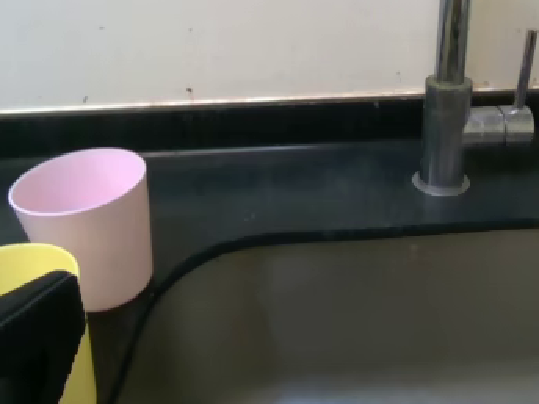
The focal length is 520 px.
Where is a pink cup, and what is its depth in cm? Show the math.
Position in the image: (79, 196)
Edge pixels: (62, 155), (138, 294)
Span in the image = √((138 - 62)² + (294 - 155)²) = 158 px
Actual span ≈ 10.2 cm
Depth = focal length · actual span / span in the image = 520 · 10.2 / 158 = 33.6 cm
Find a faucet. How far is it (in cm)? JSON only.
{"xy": [459, 127], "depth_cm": 40.1}
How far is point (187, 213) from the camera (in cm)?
41.1
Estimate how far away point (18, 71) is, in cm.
47.0
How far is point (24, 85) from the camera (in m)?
0.475
